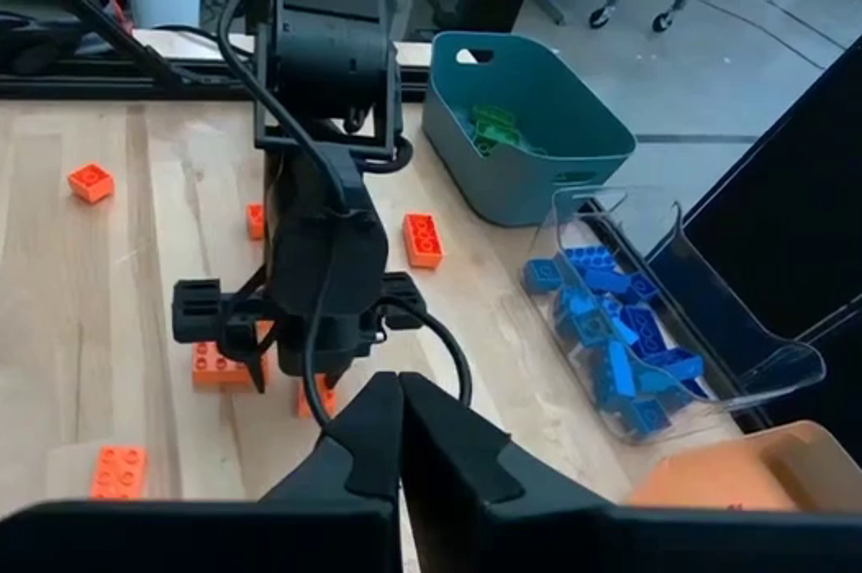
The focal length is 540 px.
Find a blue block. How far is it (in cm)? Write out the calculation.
Position in the image: (638, 318)
Endpoints: (634, 307), (651, 354)
Apparent span = √((651 − 634)² + (354 − 307)²) = 50 px
Physical span ≈ 5.5 cm
Depth = focal length × physical span / apparent span = 540 × 5.5 / 50 = 59.4 cm
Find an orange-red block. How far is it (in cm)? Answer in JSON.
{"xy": [420, 228], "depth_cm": 59.7}
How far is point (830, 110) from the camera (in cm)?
127.1
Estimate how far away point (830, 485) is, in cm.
46.4
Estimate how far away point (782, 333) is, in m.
1.373
